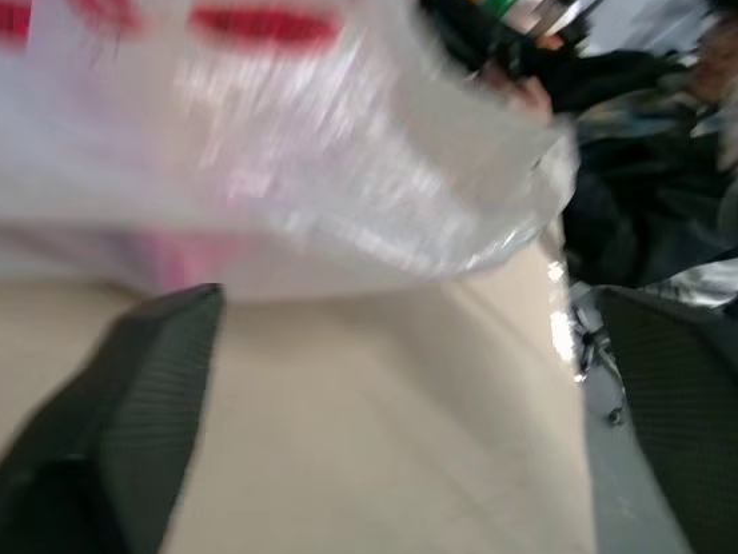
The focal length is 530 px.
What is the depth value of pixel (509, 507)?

235 mm

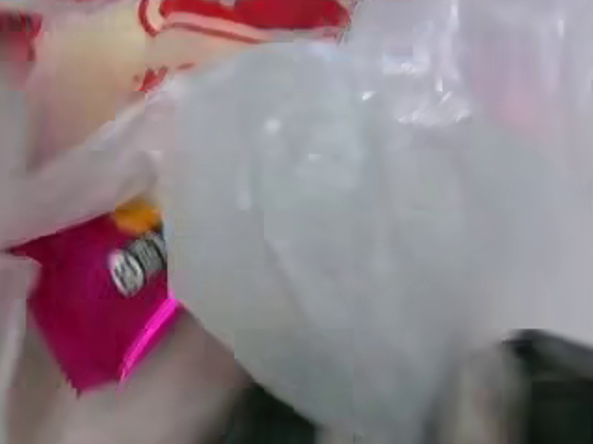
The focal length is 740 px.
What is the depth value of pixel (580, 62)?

122 mm

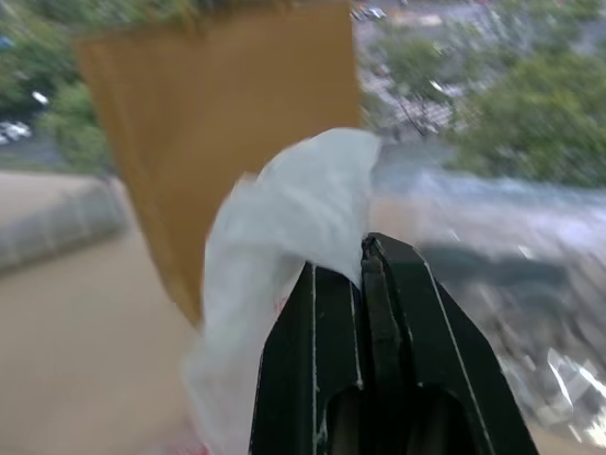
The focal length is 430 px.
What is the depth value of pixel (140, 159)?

288 mm

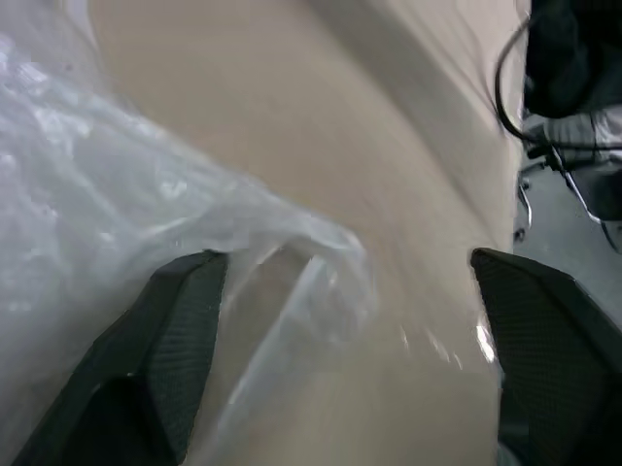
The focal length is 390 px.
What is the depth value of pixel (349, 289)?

124 mm

